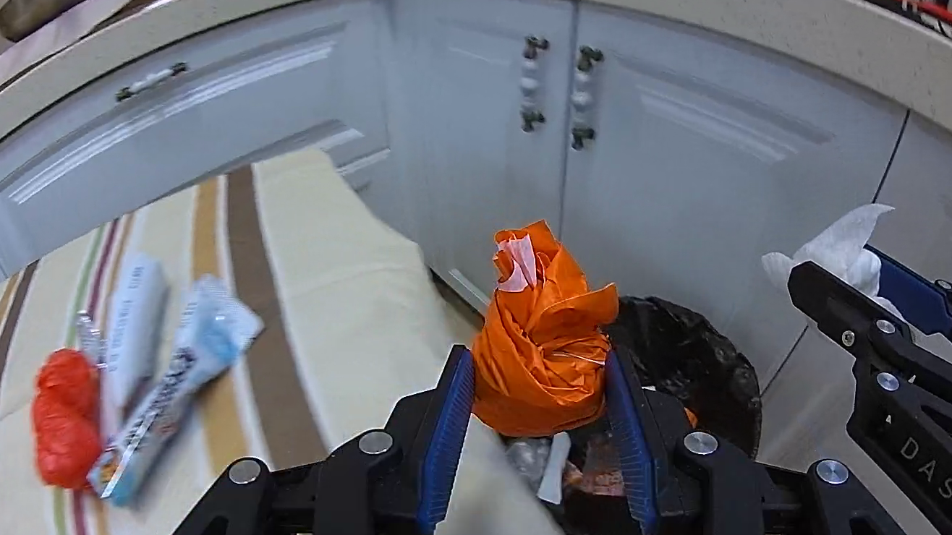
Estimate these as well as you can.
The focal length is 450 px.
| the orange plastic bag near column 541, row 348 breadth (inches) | 1.3 |
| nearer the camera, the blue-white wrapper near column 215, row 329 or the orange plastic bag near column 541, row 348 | orange plastic bag |
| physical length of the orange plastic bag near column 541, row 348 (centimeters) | 5.7 |
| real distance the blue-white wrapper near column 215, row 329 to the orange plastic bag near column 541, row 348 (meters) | 0.182 |
